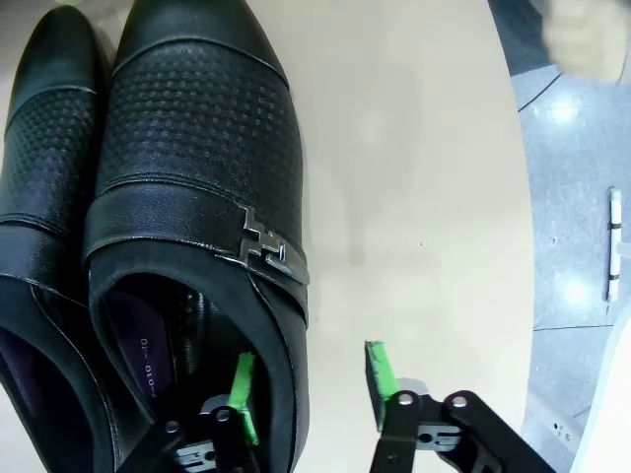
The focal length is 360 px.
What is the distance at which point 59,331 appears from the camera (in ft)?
0.350

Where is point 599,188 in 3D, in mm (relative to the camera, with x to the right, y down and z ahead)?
(1144, -228, 1097)

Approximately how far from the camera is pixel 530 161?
1.075 meters

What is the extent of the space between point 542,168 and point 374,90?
3.956 feet

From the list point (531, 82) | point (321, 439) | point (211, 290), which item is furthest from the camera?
point (531, 82)

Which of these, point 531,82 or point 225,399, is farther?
point 531,82

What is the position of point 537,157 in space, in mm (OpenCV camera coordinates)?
(792, -314, 1073)

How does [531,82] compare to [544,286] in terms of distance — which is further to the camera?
[544,286]

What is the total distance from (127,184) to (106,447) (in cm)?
11.2

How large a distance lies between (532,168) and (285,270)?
127.0 cm

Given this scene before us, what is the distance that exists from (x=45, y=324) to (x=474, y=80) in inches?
9.68

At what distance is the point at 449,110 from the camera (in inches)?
7.35

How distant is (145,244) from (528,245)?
216 mm

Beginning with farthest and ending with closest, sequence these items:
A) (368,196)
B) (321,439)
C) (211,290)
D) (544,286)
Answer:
(544,286) → (321,439) → (368,196) → (211,290)

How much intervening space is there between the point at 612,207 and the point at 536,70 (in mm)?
630

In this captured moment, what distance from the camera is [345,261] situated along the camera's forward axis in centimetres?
19.9

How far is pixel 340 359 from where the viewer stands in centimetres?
20.9

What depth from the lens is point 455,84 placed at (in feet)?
0.603

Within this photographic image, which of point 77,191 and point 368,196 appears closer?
point 77,191

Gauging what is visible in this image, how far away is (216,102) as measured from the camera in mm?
124

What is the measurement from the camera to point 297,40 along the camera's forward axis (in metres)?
0.176

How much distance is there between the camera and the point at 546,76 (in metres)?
1.022

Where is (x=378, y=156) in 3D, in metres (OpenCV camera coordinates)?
(0.035, -0.049, 0.190)
